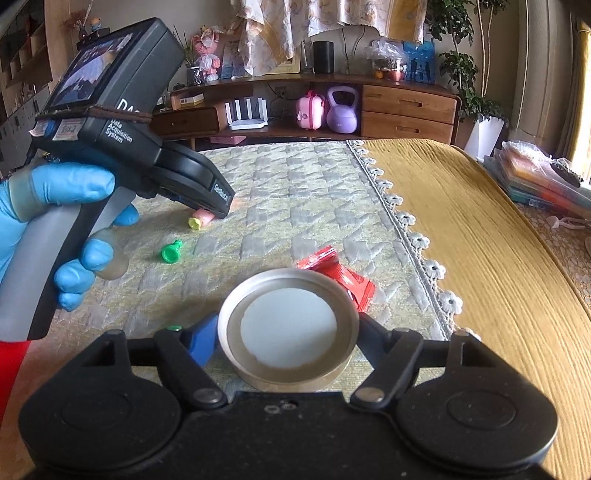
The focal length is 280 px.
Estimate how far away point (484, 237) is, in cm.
22.6
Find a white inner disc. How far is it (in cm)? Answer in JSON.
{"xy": [288, 327], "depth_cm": 13.0}
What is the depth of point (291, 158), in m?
0.369
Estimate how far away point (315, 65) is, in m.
1.346
